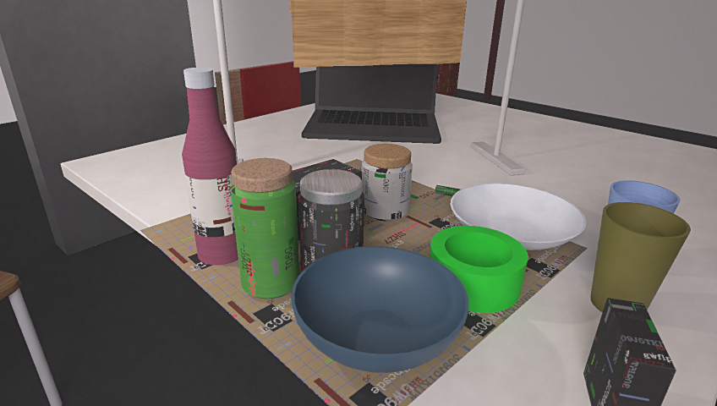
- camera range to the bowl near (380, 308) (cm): 50.0
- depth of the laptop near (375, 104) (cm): 118.9
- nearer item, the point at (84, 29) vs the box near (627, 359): box near (627, 359)
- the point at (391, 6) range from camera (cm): 73.6
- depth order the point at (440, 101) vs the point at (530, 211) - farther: point at (440, 101)
